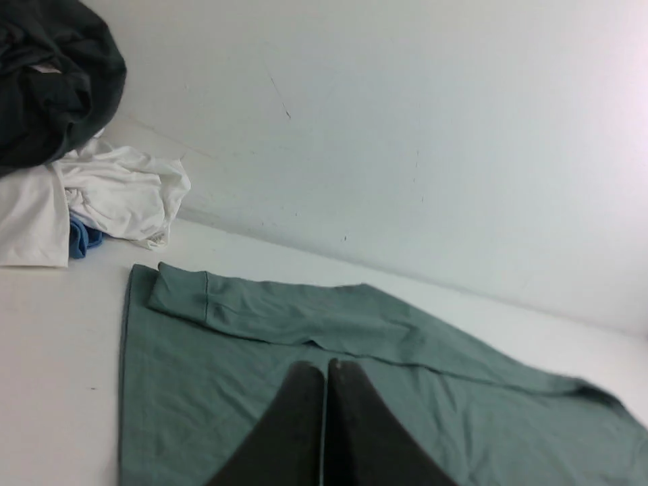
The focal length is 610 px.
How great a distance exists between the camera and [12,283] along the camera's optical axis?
21.17 inches

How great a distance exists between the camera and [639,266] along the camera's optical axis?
1.105m

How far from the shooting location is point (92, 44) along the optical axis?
65.8cm

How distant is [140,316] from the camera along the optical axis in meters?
0.566

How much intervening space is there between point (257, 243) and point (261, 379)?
0.319 meters

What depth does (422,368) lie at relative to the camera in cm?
71.0

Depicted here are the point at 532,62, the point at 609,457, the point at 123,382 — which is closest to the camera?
the point at 123,382

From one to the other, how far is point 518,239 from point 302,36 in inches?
19.43

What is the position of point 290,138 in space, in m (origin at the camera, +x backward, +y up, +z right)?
(-0.818, 0.141, -0.045)

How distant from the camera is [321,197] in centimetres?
87.5

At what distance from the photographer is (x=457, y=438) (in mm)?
610

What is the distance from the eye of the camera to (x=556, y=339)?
1.006 m

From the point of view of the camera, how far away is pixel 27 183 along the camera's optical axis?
57.5 cm

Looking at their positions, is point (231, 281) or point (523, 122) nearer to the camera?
point (231, 281)

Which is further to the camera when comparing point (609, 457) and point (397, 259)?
point (397, 259)

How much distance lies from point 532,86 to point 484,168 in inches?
5.17

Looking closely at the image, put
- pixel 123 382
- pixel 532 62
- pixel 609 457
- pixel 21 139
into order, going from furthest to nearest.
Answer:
pixel 532 62 → pixel 609 457 → pixel 21 139 → pixel 123 382

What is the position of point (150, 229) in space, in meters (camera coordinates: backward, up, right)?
(-0.695, 0.016, -0.199)

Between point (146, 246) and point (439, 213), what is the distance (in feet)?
1.494

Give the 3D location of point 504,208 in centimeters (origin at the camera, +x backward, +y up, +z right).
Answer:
(-96.6, 5.5, 28.4)

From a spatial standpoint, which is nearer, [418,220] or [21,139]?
[21,139]

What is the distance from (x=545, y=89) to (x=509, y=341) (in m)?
0.369

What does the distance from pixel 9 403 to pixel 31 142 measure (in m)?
0.266
